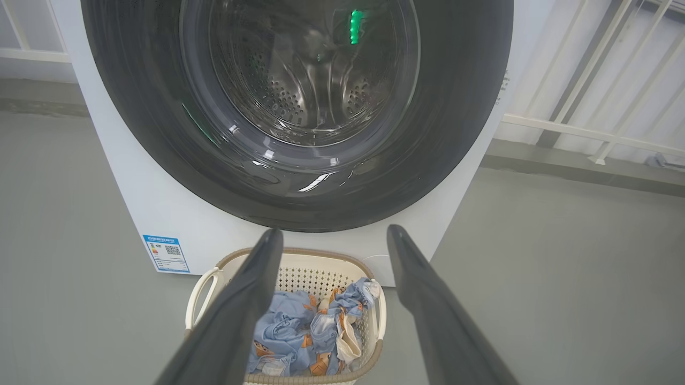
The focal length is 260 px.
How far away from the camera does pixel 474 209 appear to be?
95.2 cm

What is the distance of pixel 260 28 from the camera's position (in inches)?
13.52

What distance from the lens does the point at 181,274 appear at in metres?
0.58

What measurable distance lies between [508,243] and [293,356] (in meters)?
0.73

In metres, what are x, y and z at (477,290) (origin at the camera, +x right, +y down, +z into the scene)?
(0.341, 0.262, 0.658)

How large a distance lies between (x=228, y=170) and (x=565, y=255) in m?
0.99

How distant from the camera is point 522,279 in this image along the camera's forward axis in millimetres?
706

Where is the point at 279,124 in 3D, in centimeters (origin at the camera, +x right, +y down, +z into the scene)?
(-9.8, -9.9, 42.6)

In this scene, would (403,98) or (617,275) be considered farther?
(617,275)

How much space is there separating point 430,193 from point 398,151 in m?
0.12

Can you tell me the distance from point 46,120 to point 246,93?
1.22m

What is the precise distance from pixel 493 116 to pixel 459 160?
0.10m

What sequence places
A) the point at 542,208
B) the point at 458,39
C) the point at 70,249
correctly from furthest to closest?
the point at 542,208 > the point at 70,249 > the point at 458,39

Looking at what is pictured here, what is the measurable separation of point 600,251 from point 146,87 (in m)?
1.26

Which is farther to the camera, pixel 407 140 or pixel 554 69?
pixel 554 69

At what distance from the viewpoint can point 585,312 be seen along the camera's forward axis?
640mm

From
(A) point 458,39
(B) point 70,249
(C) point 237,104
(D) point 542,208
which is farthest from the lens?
(D) point 542,208

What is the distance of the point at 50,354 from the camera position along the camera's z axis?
1.370ft

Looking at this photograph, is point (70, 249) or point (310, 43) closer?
point (310, 43)

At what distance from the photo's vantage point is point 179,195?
0.44 metres

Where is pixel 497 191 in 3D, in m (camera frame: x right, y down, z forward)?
(0.642, 0.024, 1.080)

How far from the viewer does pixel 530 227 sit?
35.56 inches

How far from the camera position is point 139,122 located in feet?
1.11
